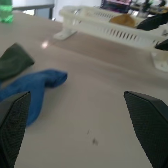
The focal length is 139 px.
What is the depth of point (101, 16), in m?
0.587
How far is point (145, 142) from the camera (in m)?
0.077
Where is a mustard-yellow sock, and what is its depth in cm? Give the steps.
Location: (122, 20)
Edge pixels: (113, 16), (135, 21)
Size in pixels = √((135 − 113)² + (21 − 16)²) = 23 px
Actual size ≈ 6.5 cm
Depth = focal length × actual size ÷ size in pixels = 139 × 6.5 ÷ 23 = 39.3 cm
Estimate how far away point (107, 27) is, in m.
0.381
